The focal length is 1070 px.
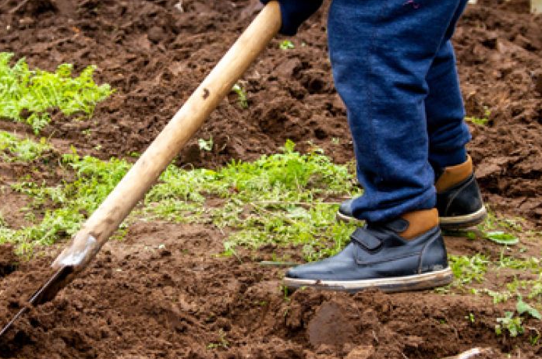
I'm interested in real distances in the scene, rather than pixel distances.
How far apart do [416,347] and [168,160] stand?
0.87 m

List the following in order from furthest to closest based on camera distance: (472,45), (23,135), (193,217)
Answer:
1. (472,45)
2. (23,135)
3. (193,217)

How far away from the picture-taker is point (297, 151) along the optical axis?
15.1ft

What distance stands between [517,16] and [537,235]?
2770 millimetres

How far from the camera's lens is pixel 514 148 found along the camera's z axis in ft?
14.9

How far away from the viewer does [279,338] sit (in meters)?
3.08

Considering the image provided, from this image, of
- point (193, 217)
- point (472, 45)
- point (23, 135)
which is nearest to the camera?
point (193, 217)

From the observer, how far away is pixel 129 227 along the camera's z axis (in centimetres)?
382

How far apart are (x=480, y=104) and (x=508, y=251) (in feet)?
4.60

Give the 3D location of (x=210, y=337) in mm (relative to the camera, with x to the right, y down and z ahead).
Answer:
(-172, 453, 3072)

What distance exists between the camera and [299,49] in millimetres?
5613

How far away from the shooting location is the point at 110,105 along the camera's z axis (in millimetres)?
4897

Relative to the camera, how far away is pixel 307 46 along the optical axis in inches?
224

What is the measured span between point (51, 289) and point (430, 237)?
1.19 meters

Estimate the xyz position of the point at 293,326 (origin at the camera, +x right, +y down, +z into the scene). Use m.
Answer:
(0.07, 0.43, 3.12)

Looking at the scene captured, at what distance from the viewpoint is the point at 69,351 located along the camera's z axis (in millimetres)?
2918

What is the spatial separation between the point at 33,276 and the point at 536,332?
57.3 inches

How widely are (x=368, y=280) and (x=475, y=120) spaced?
176 centimetres

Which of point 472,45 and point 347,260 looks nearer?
point 347,260

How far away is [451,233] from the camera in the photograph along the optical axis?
3898 mm

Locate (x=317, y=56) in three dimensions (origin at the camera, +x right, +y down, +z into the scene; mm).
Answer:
(240, -634, 5525)

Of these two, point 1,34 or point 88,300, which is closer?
point 88,300

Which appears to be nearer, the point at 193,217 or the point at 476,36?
the point at 193,217
